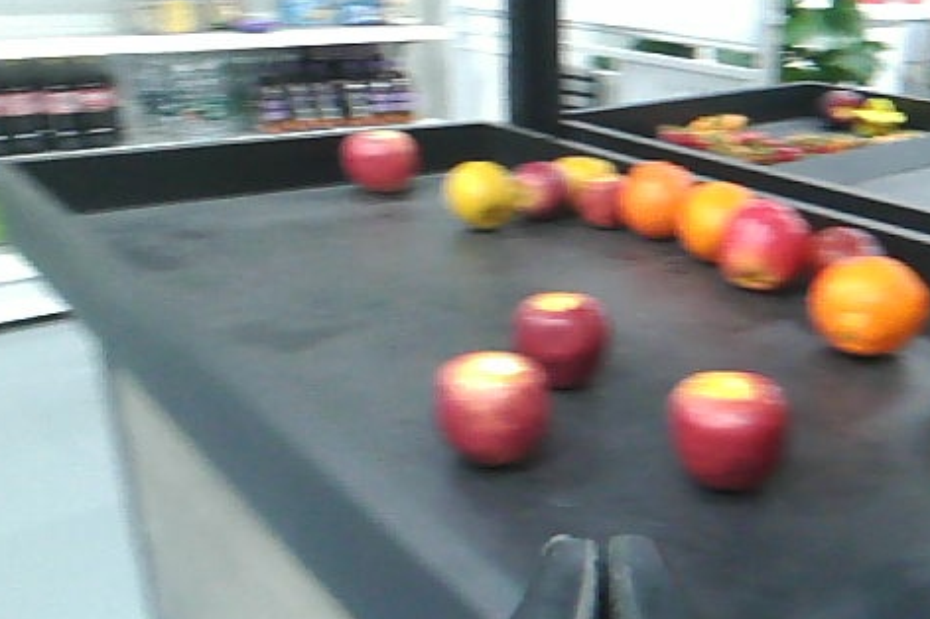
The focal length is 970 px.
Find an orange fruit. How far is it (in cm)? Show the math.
Location: (869, 304)
Endpoints: (868, 255), (868, 353)
Size in the image = 353 - 255 = 98 px
Real size ≈ 9.0 cm
Distance from the camera = focal length · real size / size in the image = 970 · 9.0 / 98 = 89.1 cm
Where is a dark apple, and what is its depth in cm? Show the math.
Location: (726, 416)
Endpoints: (728, 371), (728, 489)
Size in the image = 489 - 371 = 118 px
Real size ≈ 8.1 cm
Distance from the camera = focal length · real size / size in the image = 970 · 8.1 / 118 = 66.6 cm
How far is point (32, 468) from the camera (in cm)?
203.1
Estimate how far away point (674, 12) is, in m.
2.168
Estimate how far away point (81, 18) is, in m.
2.951
